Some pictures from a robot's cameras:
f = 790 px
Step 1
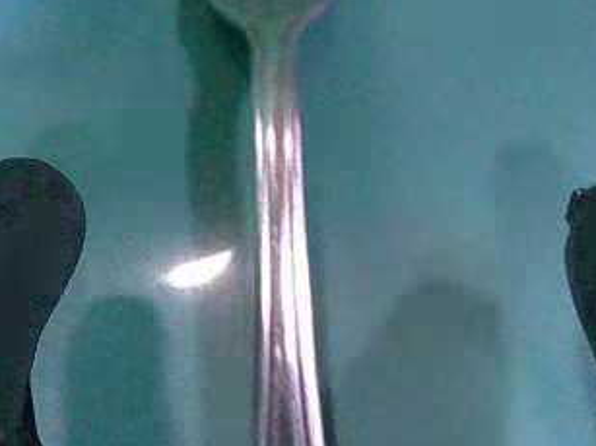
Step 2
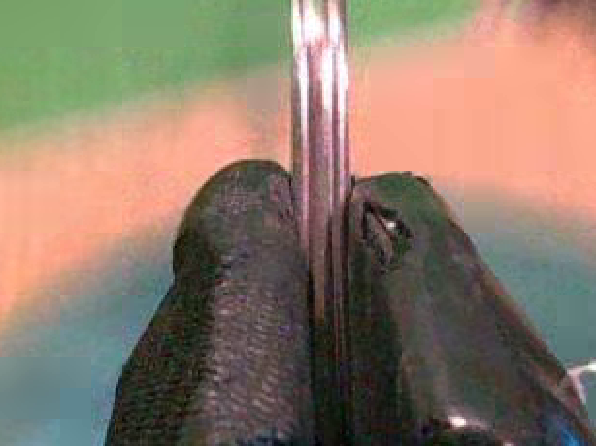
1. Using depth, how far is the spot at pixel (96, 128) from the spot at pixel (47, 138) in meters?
0.015
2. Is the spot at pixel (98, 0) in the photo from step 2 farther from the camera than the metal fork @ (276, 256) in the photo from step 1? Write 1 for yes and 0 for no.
1
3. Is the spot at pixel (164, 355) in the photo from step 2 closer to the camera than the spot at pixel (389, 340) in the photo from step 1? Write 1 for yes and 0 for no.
1
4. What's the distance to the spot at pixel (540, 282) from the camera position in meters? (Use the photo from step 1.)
0.116
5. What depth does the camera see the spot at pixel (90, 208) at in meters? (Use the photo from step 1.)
0.124
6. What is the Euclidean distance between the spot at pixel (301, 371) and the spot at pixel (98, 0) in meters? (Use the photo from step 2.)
0.184
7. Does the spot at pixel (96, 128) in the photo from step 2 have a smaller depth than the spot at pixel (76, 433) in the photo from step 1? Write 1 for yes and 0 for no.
0
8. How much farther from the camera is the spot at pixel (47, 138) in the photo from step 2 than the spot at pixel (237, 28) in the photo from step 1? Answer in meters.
0.117
